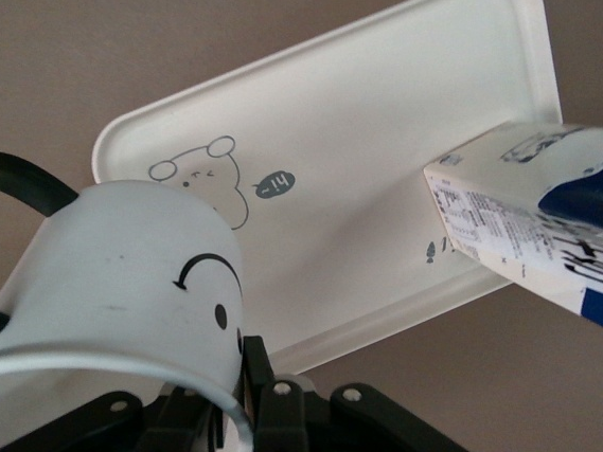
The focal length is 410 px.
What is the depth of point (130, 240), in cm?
12.7
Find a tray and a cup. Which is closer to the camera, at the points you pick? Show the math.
Tray: pixel (307, 145), depth: about 27.8 cm
Cup: pixel (121, 299), depth: about 11.1 cm
Depths: 11.1 < 27.8
Answer: cup
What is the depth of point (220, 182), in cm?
27.8
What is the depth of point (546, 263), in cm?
21.3
